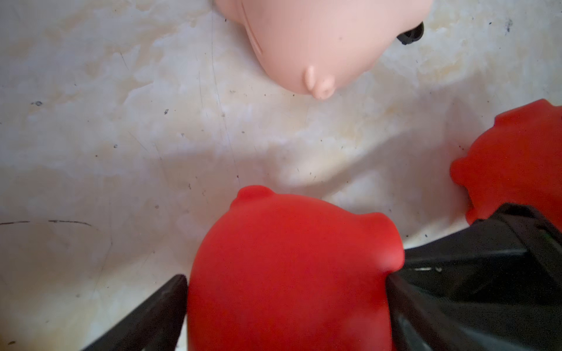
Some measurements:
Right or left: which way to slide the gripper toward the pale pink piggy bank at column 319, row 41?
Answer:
In the photo, the pale pink piggy bank at column 319, row 41 is found to the right of the gripper.
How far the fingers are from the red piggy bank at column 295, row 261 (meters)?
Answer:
Measured at the fingertips, my distance to the red piggy bank at column 295, row 261 is 0.028 m.
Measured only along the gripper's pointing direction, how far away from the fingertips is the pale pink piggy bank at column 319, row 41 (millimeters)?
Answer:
Counting only the direction the gripper points, the pale pink piggy bank at column 319, row 41 is ahead of the jaw tips by 60 mm.
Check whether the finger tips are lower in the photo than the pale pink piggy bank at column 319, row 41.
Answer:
Yes.
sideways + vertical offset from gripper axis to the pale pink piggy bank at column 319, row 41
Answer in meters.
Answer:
In the end effector's frame, pointing the fingers straight at the pale pink piggy bank at column 319, row 41 calls for a shift of 0.019 m to the right and 0.099 m up.
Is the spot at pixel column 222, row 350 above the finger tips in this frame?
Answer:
No.
